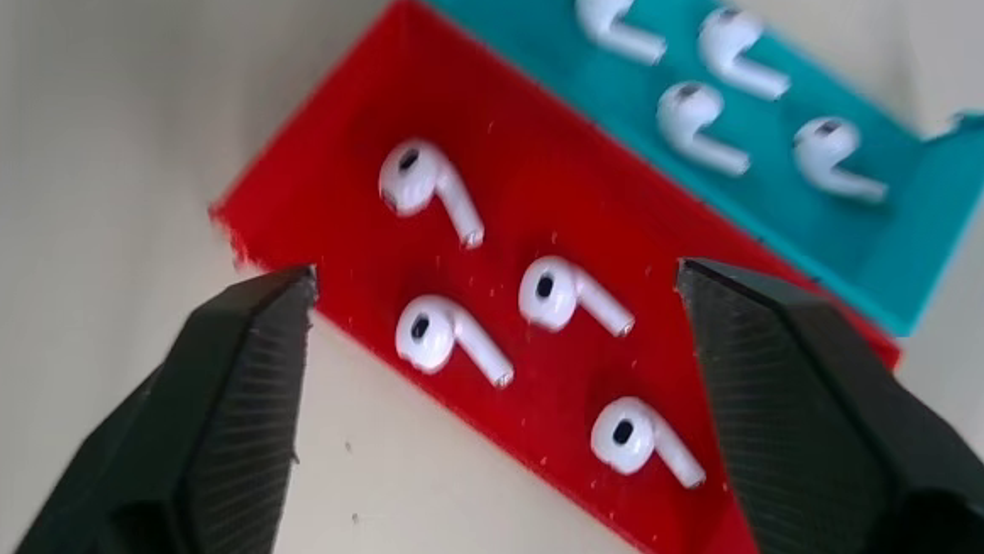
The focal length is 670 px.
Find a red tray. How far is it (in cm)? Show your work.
Position in the image: (342, 170)
Endpoints: (478, 428), (661, 180)
Apparent span = √((661 - 478)² + (428 - 180)²) = 308 px
Real span ≈ 8.0 cm
Distance = focal length · real span / apparent span = 670 · 8.0 / 308 = 17.4 cm
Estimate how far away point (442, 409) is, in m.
0.182
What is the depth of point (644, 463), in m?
0.177
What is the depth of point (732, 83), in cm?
20.1
